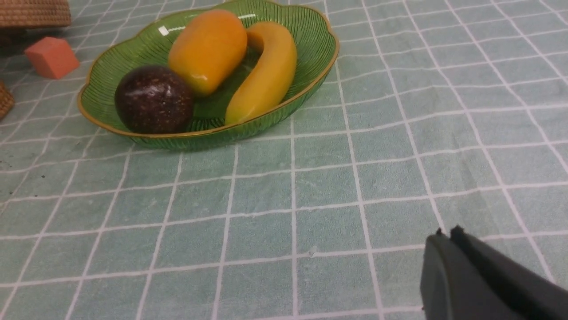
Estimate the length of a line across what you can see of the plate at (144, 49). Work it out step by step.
True size ≈ 23.6 cm
Edges: (77, 104), (338, 49)
Size in the image = √((338 - 77)² + (104 - 49)²) = 267 px
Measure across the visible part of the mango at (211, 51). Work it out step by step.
True size ≈ 6.2 cm
Edges: (185, 26), (232, 71)
Size in the image = √((232 - 185)² + (71 - 26)²) = 65 px
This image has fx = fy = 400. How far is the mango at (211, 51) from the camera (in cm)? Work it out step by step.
Distance = focal length · true size / size in the image = 400 · 6.2 / 65 = 38.2 cm
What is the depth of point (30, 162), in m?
0.374
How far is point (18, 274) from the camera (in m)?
0.282
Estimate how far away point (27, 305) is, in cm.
26.3
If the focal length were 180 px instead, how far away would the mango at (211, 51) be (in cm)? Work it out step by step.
Distance = focal length · true size / size in the image = 180 · 6.2 / 65 = 17.2 cm
